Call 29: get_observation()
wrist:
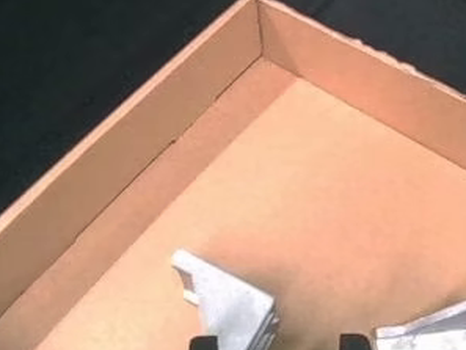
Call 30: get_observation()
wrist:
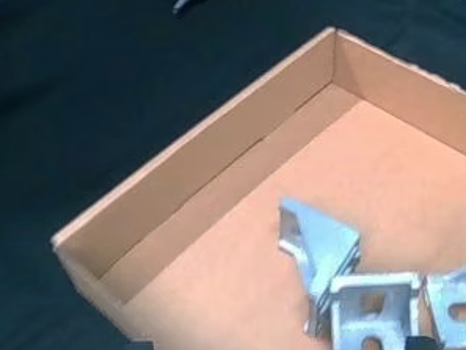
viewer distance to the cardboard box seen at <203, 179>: 33.2 cm
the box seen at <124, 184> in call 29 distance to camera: 27.1 cm
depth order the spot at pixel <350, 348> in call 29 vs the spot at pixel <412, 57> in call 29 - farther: The spot at pixel <412, 57> in call 29
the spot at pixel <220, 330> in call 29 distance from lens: 20.3 cm
